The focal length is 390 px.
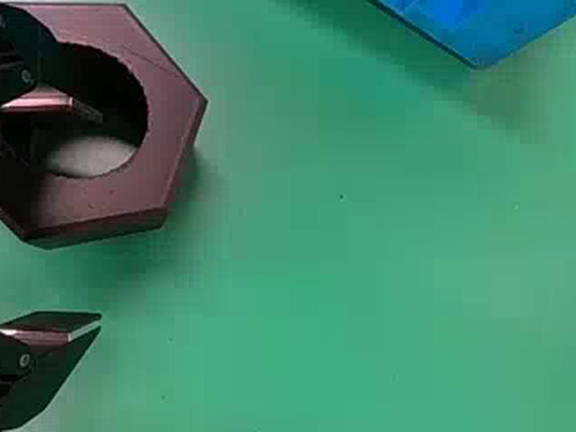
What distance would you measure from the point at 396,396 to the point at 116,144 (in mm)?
208

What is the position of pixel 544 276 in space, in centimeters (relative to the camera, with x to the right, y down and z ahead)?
(18.6, 4.4, 28.8)

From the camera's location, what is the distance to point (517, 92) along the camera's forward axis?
0.305 m

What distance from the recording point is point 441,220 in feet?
0.850

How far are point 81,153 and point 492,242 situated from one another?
0.261 metres

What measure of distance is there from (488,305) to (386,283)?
83 millimetres

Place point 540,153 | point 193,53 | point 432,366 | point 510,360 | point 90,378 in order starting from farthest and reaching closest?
point 540,153 > point 510,360 > point 432,366 > point 193,53 > point 90,378

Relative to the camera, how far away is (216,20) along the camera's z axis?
0.218 meters

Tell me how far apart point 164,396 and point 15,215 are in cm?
10.7

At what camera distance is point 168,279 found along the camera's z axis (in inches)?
7.39

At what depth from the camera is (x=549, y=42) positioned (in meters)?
0.329

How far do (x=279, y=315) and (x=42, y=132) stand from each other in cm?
14.7

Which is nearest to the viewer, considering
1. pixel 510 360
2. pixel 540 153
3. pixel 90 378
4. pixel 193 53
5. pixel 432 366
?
pixel 90 378

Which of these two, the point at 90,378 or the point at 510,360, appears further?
the point at 510,360

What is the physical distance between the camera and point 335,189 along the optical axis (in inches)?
9.12

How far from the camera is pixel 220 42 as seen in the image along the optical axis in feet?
0.712

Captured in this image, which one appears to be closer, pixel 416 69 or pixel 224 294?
pixel 224 294

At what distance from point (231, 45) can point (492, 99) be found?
0.649 ft

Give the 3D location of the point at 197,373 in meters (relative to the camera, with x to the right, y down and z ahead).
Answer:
(-0.045, 0.077, 0.187)

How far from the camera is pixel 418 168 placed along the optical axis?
0.258 metres

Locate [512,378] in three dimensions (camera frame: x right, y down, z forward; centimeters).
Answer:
(15.0, 10.9, 26.4)

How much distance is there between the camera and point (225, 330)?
0.640ft
